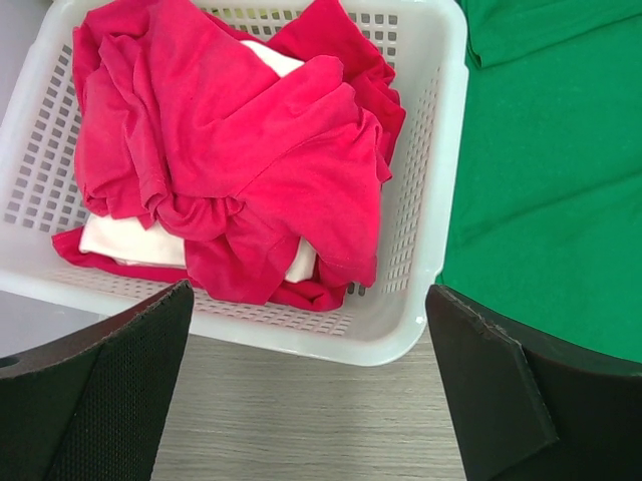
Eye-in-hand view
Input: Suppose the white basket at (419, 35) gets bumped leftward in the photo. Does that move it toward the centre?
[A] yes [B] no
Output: A
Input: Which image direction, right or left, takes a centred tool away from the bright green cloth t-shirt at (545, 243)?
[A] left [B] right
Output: A
